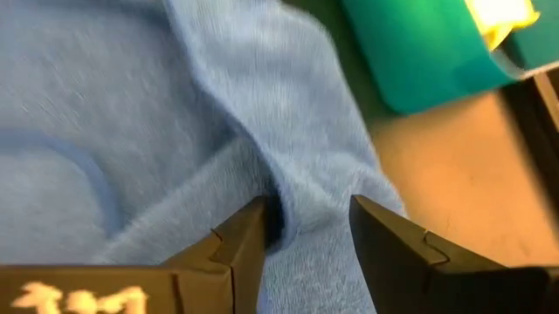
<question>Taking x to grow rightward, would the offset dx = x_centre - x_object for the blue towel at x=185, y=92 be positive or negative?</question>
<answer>positive</answer>
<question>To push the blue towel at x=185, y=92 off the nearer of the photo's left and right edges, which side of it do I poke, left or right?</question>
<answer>right</answer>
